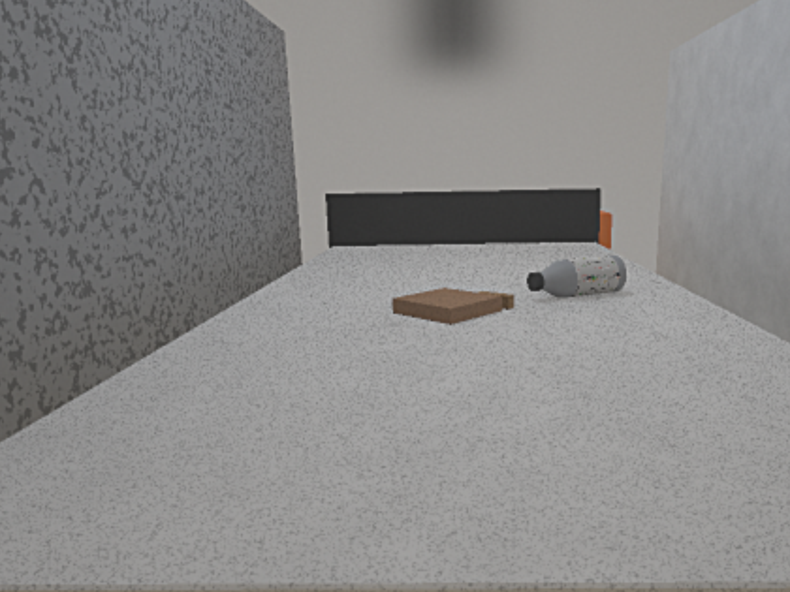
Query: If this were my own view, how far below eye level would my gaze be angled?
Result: approx. 11 deg
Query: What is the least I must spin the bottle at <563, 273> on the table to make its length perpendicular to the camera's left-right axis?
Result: approx. 70 deg
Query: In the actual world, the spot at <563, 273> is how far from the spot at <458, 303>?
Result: approx. 20.3 centimeters
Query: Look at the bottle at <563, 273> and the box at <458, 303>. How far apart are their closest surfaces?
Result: approx. 8.3 centimeters
